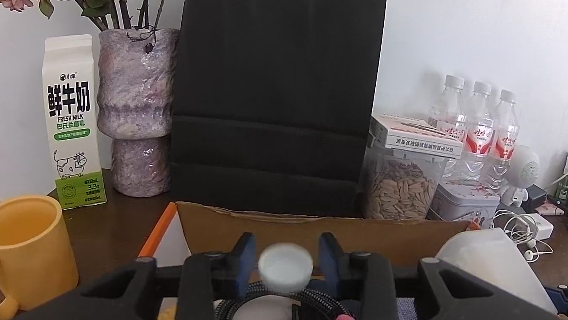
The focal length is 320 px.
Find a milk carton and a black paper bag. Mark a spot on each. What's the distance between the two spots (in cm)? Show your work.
Milk carton: pixel (68, 60), depth ≈ 30.9 cm
Black paper bag: pixel (278, 54), depth ≈ 36.5 cm
Difference in the image plane ≈ 26.4 cm
Depth difference = 36.5 - 30.9 = 5.6 cm
Straight-line distance = sqrt(difference in the image plane^2 + depth difference^2) = sqrt(26.4^2 + 5.6^2) = 27.0 cm
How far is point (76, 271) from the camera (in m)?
0.25
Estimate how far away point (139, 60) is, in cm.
35.1
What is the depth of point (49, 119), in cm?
31.0
